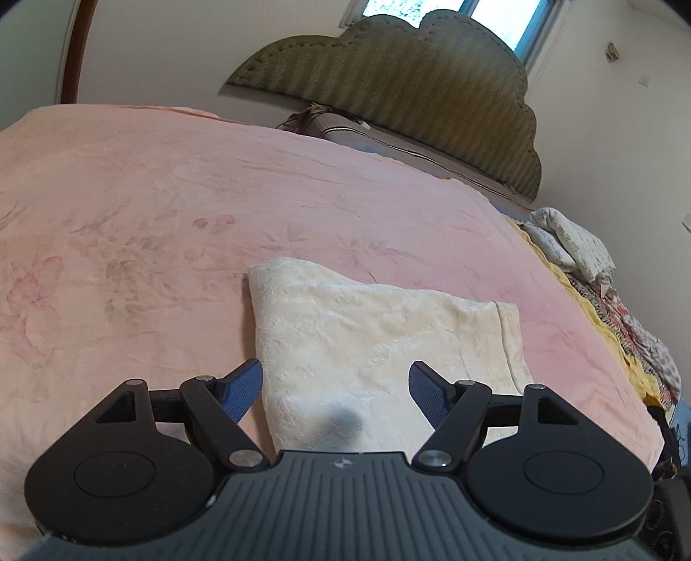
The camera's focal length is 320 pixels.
<question>Compute the norm of the vector from the cream pants at pixel (367,337) to the spot at (79,364). A rough figure will do. Don't use digits.</question>
<answer>one hundred ninety-six millimetres</answer>
<question>how far away is the padded olive headboard at pixel (410,86) from the camera in this shot
A rough figure will do. Don't use digits.</question>
<answer>one thousand two hundred forty-three millimetres</answer>
<question>What's the camera's distance to the pink blanket at pixel (151,194)? A rough figure will do. Don't use digits.</question>
<answer>two hundred seventy-seven millimetres</answer>
<question>What depth does the camera see the cream pants at pixel (367,337) at? A rough figure will do. Don't use digits.</question>
<answer>two hundred thirty-seven millimetres</answer>
<question>Estimate, in the real 3D scene, the distance from the spot at (562,185) to the spot at (441,51). A rough figure will do. Don't use digits.</question>
<answer>one thousand three hundred forty-four millimetres</answer>
<question>Is it more than 2000 millimetres from the camera to the spot at (441,51)? Write 1 for yes and 0 for no.</question>
<answer>0</answer>
<question>Looking at this photo, what's the depth of the spot at (562,185)? A rough figure will do. Don't use digits.</question>
<answer>one thousand eight hundred two millimetres</answer>
<question>What depth would a depth sensor at the camera report for the spot at (282,31)? A rough figure will do. Don't use digits.</question>
<answer>nine hundred sixty-nine millimetres</answer>
